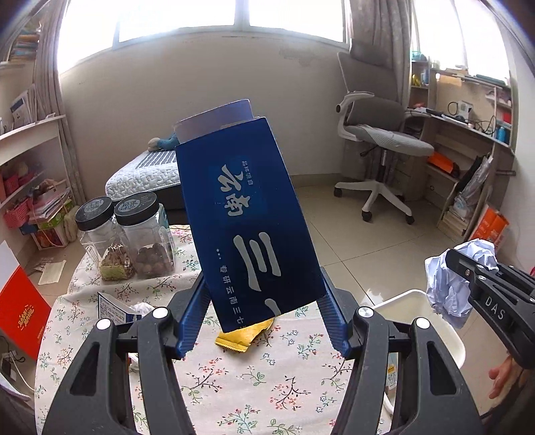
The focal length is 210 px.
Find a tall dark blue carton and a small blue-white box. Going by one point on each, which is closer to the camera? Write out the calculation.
Tall dark blue carton: pixel (247, 218), depth ≈ 9.6 cm
Small blue-white box: pixel (113, 309), depth ≈ 25.2 cm
Depths: 9.6 < 25.2
Closer to the camera: tall dark blue carton
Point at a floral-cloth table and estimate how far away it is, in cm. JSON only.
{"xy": [233, 384], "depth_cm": 21.8}
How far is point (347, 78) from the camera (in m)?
0.954
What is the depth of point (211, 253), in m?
0.094
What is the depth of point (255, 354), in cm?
26.2
